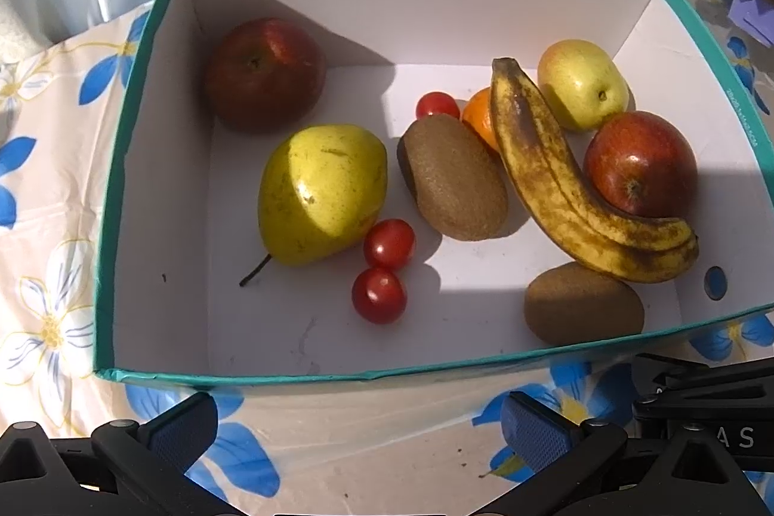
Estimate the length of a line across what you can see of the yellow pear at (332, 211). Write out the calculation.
Physical size: about 5.5 cm
Edges: (258, 197), (375, 220)
Size in pixels = sqrt((375 - 258)^2 + (220 - 197)^2) = 119 px
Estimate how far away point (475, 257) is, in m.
0.23
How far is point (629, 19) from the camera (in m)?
0.21
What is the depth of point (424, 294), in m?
0.23
